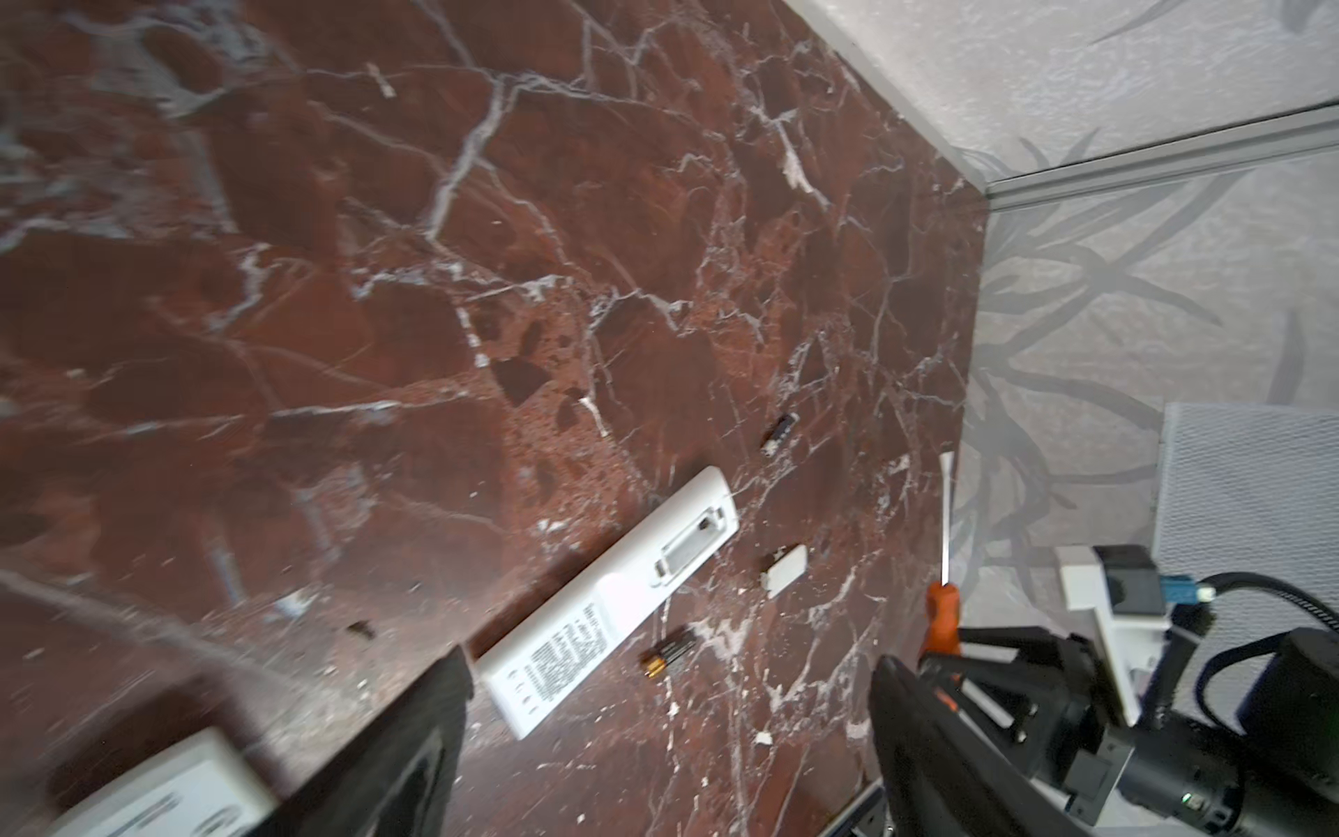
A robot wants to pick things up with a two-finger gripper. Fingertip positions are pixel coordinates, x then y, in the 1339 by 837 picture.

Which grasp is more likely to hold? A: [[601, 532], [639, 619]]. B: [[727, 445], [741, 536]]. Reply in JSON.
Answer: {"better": "A", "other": "misses"}

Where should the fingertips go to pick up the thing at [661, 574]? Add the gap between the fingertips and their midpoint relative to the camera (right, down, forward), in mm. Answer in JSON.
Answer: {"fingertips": [[615, 502], [679, 596]], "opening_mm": 89, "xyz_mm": [-11, 82, 305]}

